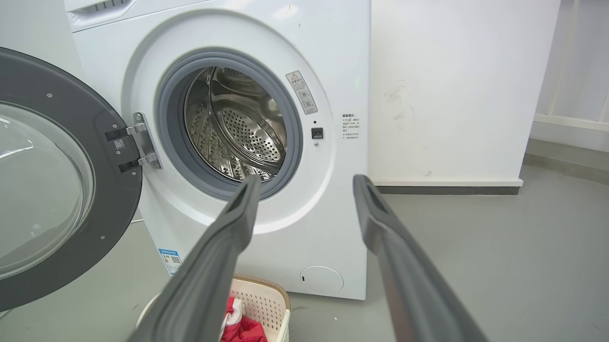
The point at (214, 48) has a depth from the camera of 437 mm.
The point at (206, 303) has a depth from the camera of 62 mm.
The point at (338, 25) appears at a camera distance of 362 mm.
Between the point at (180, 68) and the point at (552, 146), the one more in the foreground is the point at (180, 68).
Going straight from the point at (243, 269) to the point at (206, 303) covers 659 mm.
